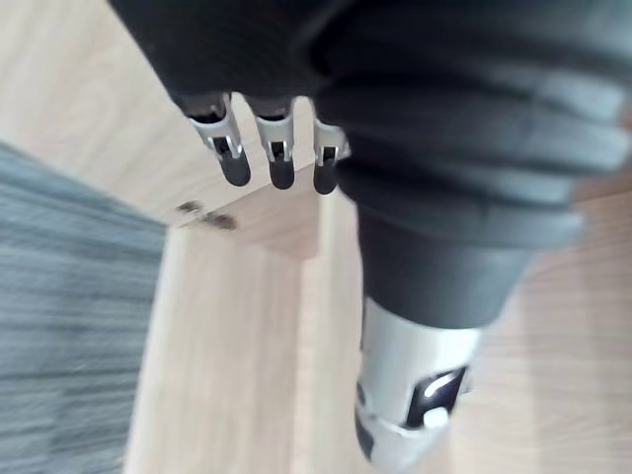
Between point (395, 326) and point (73, 278), what's the distance?
A) 95.4 centimetres B) 62.5 centimetres
Answer: B
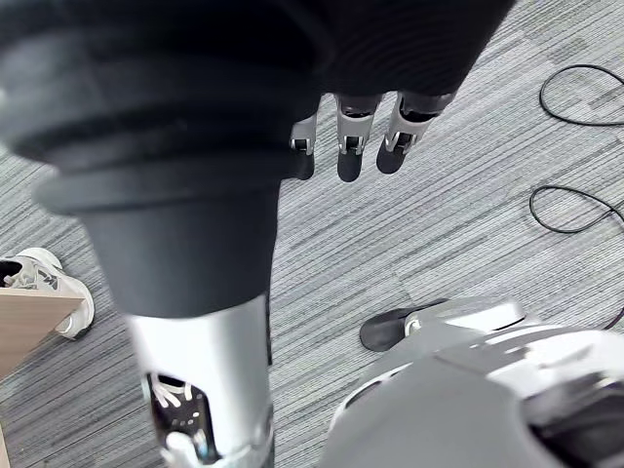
Between point (102, 331) and point (537, 145), what's the distance?
A) 16.6 centimetres B) 30.8 centimetres C) 57.2 centimetres D) 106.4 centimetres
Answer: D
